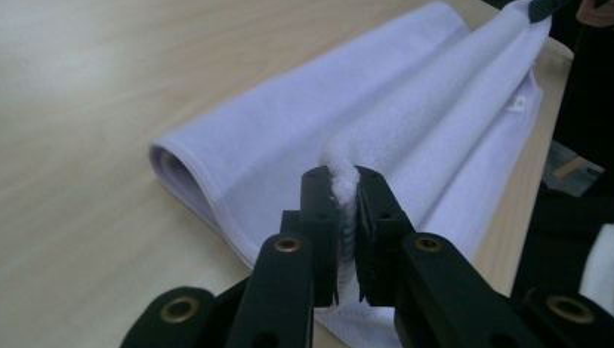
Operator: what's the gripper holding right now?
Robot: it's pinching the edge of a pale, whitish-lavender towel.
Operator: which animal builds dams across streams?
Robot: a beaver
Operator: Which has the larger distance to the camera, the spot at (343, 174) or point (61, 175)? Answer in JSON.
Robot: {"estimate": "point (61, 175)"}
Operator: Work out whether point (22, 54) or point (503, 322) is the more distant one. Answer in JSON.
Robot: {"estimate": "point (22, 54)"}
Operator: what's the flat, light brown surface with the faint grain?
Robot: that's a table top that looks like wood.
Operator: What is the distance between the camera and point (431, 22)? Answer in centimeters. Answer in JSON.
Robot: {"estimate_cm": 36.2}
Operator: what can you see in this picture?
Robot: there's a light towel on a wooden-looking table, black gripper jaws holding it, and another dark gripper tip near the top right.
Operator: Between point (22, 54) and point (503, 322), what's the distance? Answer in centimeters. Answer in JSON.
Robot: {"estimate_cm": 29.4}
